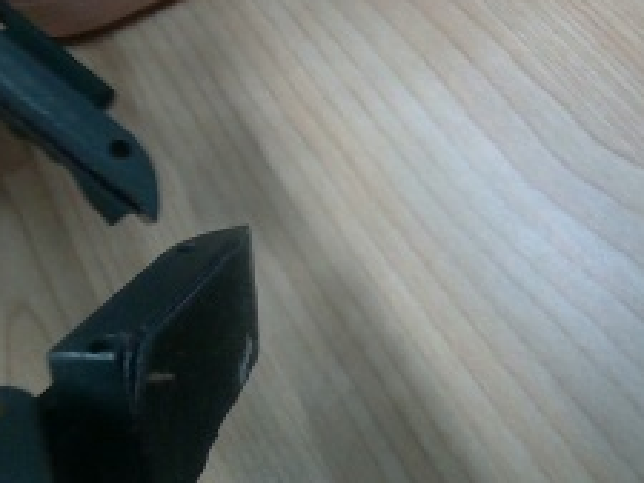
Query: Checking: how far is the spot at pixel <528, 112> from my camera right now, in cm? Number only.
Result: 13.8
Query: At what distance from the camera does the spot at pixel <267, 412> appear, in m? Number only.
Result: 0.121
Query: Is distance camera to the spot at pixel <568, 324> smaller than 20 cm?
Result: yes
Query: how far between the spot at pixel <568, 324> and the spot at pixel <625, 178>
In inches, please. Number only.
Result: 1.4
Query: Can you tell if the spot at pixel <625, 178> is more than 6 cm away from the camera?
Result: yes
